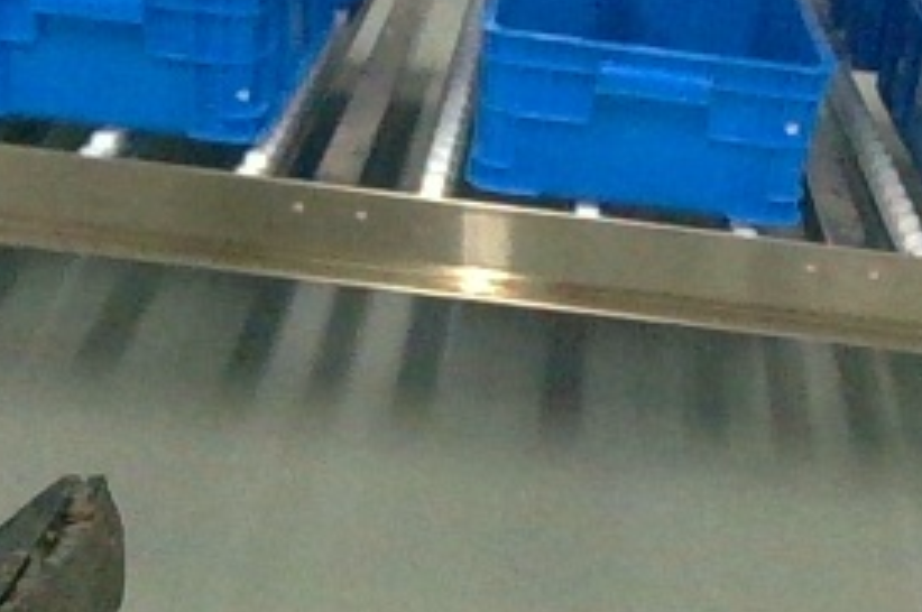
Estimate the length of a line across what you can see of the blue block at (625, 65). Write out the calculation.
Physical size ~ 30.9 cm
Opposite edges: (484, 49), (824, 89)
Size in the image = sqrt((824 - 484)**2 + (89 - 49)**2) = 342 px
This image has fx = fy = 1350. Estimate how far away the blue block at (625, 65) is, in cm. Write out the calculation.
Depth = focal length * physical size / size in the image = 1350 * 30.9 / 342 = 122.0 cm
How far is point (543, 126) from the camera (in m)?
1.24
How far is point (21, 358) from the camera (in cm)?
152.4
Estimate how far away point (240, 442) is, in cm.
144.0
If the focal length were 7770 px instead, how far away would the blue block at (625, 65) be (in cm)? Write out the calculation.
Depth = focal length * physical size / size in the image = 7770 * 30.9 / 342 = 702.0 cm
